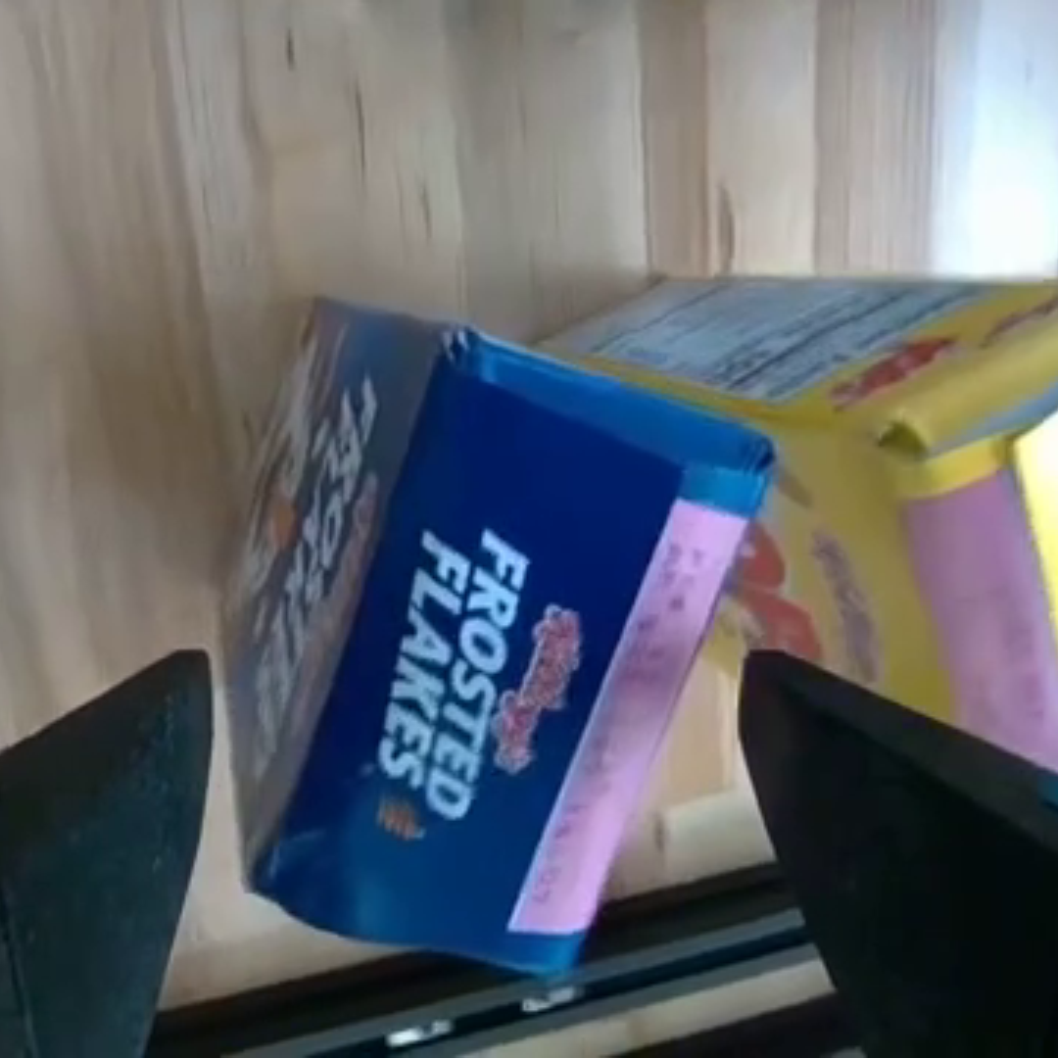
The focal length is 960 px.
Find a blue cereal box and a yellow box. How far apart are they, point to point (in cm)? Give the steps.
Blue cereal box: pixel (459, 706), depth ≈ 9.9 cm
Yellow box: pixel (974, 530), depth ≈ 11.1 cm
Gap across the image ≈ 6.4 cm
Depth gap = 11.1 - 9.9 = 1.2 cm
Total distance = √(gap across the image² + depth gap²) = √(6.4² + 1.2²) = 6.5 cm
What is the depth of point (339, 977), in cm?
25.3
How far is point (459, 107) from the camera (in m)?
0.206
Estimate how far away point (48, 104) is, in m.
0.189
